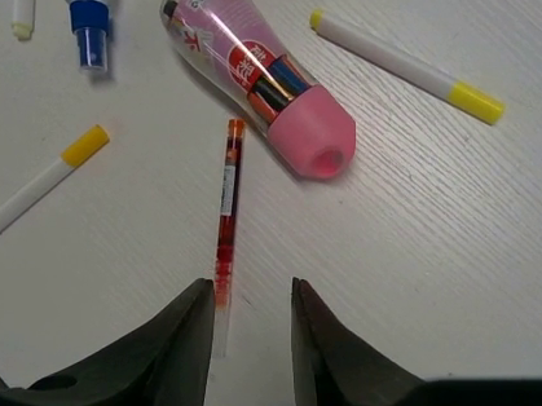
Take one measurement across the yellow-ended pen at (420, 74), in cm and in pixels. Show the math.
Real size ≈ 12.3 cm
Opposite edges: (310, 16), (500, 116)
Size in the image = √((500 - 310)² + (116 - 16)²) = 215 px
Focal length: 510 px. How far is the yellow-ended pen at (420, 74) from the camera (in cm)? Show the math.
Depth = focal length · real size / size in the image = 510 · 12.3 / 215 = 29.2 cm
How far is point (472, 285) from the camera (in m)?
0.283
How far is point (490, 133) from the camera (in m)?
0.284
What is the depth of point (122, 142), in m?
0.322
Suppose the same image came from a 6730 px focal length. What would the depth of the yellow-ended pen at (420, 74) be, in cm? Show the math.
Depth = focal length · real size / size in the image = 6730 · 12.3 / 215 = 385.0 cm
